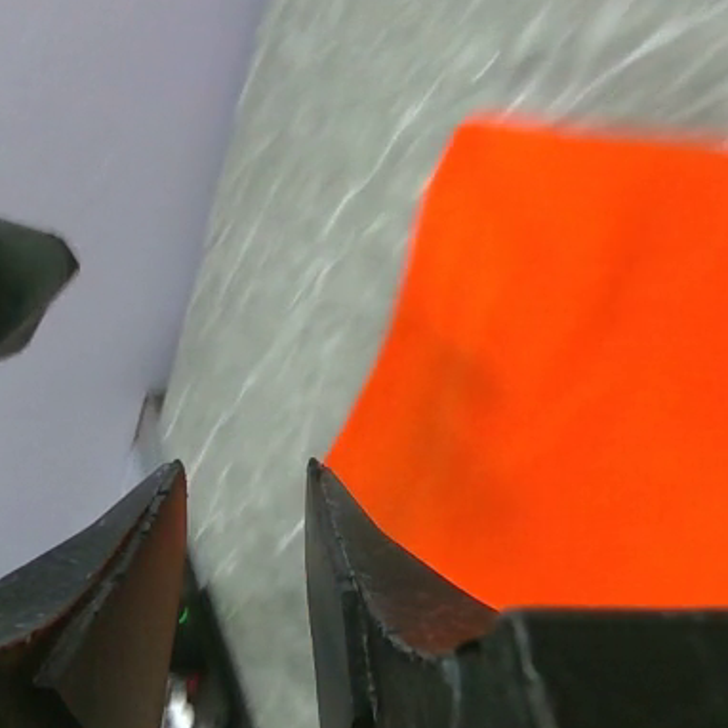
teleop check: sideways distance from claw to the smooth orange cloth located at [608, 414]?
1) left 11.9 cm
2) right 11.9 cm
2
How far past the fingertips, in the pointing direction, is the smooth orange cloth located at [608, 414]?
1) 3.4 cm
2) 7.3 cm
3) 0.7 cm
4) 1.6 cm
2
